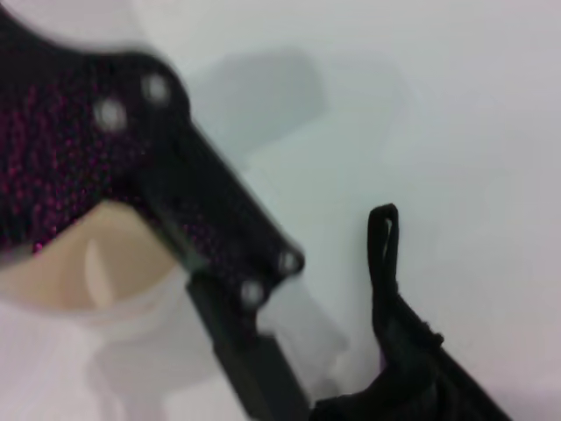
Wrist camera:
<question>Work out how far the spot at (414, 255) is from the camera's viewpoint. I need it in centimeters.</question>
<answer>25.4 cm.</answer>
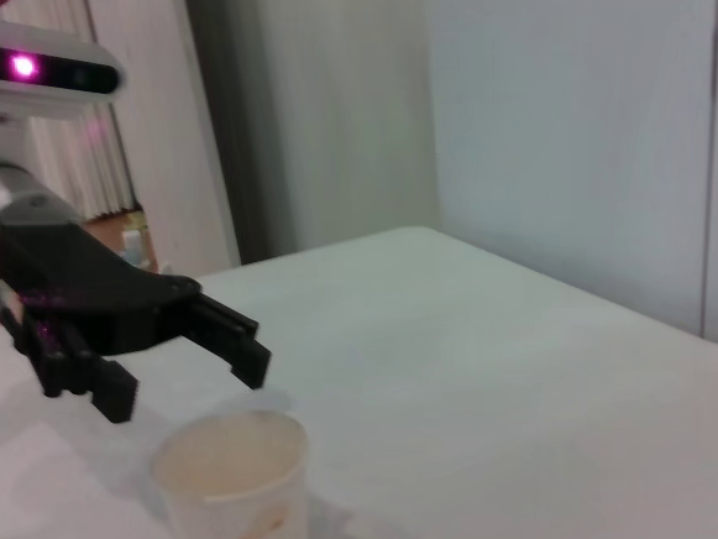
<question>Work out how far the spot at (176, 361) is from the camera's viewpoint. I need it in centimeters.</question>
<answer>64.5 cm.</answer>
